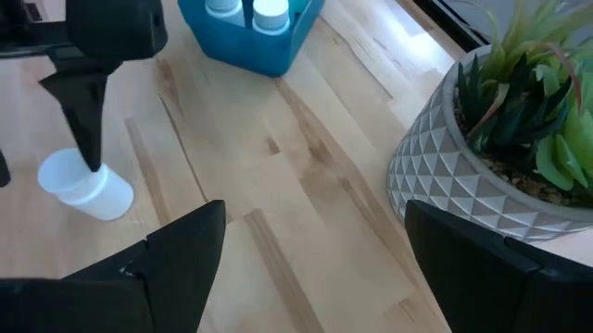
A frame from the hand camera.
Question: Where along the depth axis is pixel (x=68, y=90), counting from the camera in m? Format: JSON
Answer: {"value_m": 0.170}

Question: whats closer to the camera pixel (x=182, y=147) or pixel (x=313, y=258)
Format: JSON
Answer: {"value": "pixel (x=313, y=258)"}

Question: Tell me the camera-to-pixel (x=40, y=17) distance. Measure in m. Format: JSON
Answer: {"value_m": 0.187}

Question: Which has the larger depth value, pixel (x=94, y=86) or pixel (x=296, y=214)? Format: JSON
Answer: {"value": "pixel (x=296, y=214)"}

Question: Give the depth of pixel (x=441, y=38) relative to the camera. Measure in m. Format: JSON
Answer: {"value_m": 0.388}

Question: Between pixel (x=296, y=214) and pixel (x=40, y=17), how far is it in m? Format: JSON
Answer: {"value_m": 0.232}

